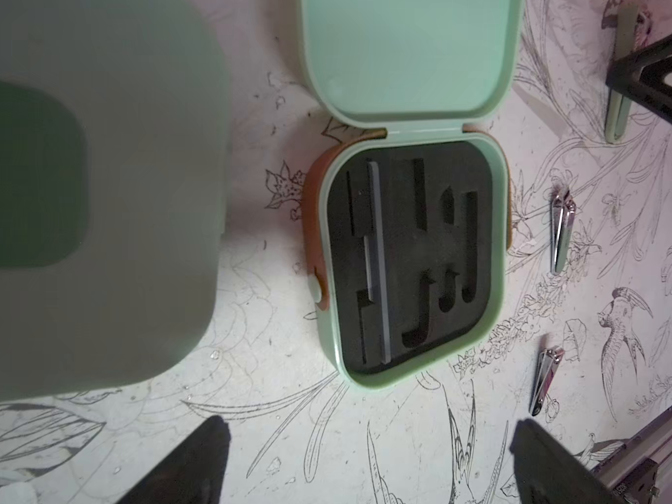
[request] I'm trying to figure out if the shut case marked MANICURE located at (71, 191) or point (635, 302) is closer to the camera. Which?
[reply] The shut case marked MANICURE located at (71, 191) is nearer.
